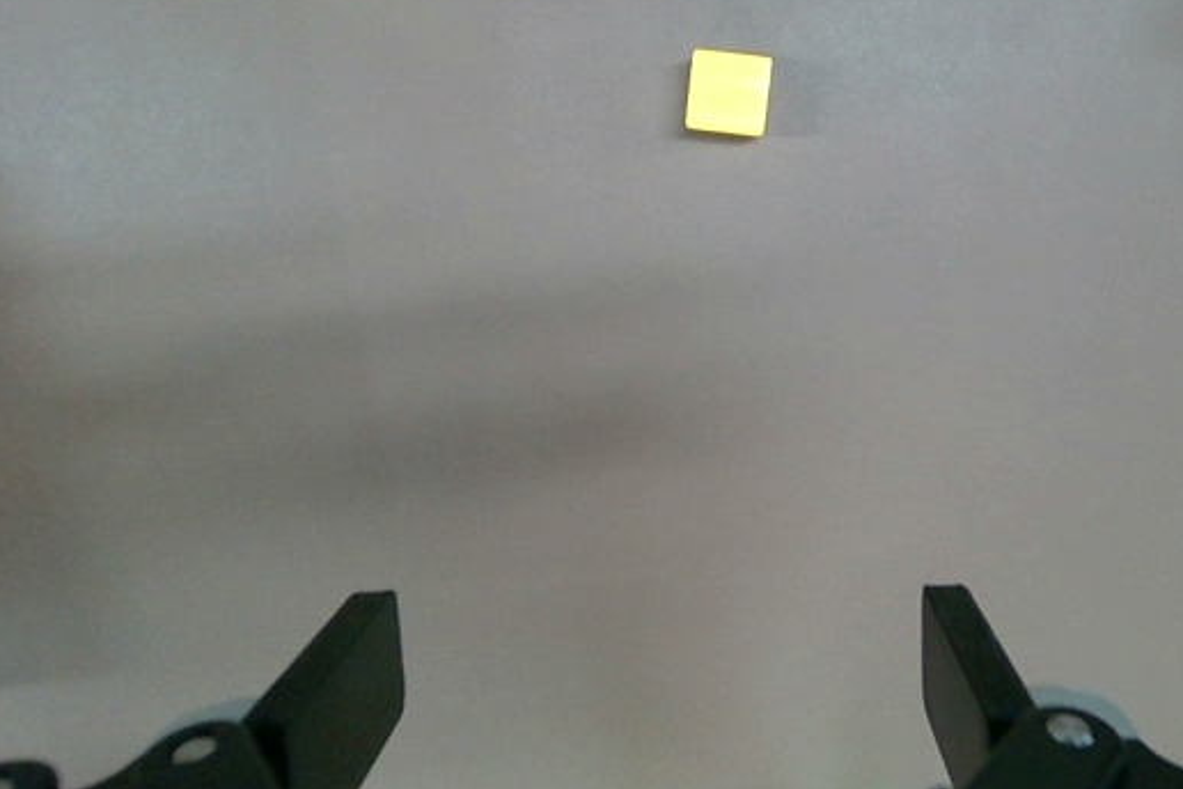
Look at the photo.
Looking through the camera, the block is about 56.2 centimetres away.
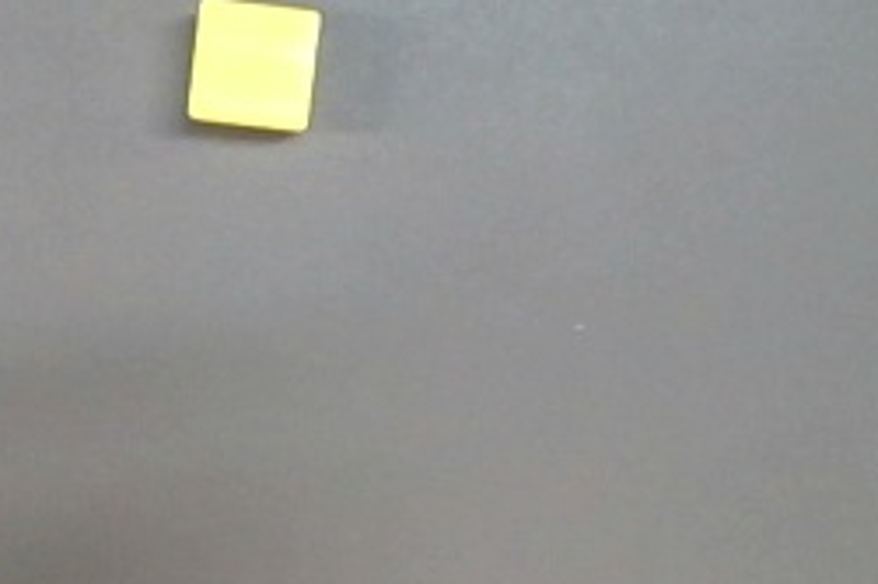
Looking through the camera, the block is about 56.1 centimetres away.
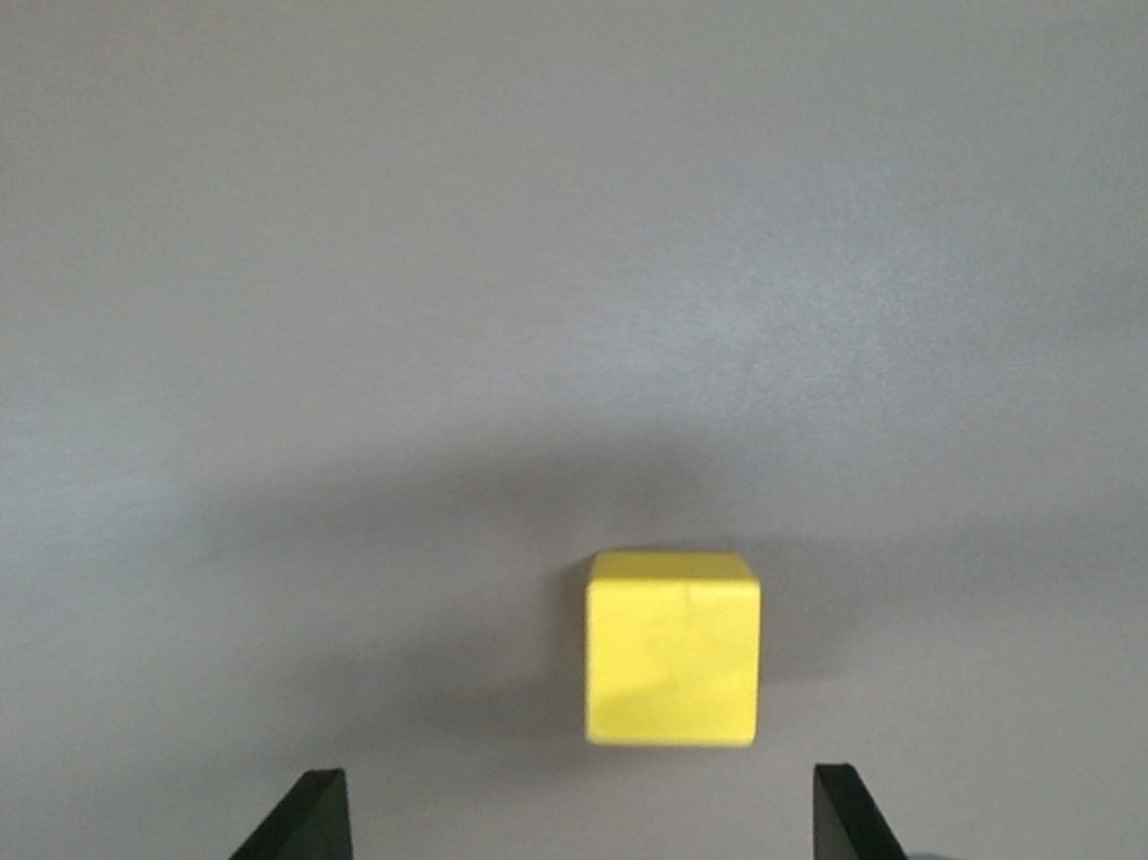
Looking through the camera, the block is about 23.0 centimetres away.
